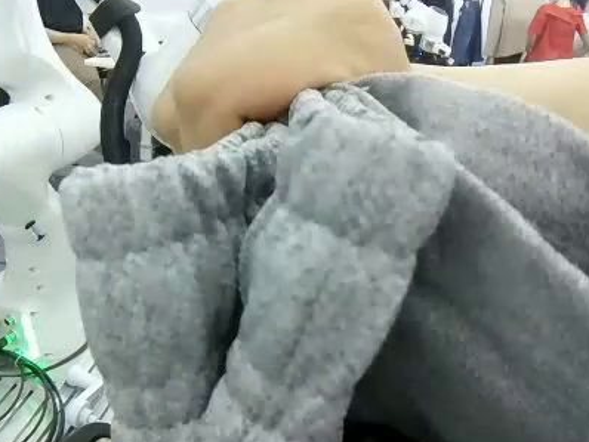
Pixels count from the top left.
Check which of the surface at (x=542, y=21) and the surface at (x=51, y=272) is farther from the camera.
The surface at (x=542, y=21).

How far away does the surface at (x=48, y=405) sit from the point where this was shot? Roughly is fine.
67 cm.

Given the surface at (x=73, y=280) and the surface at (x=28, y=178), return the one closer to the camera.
The surface at (x=28, y=178).

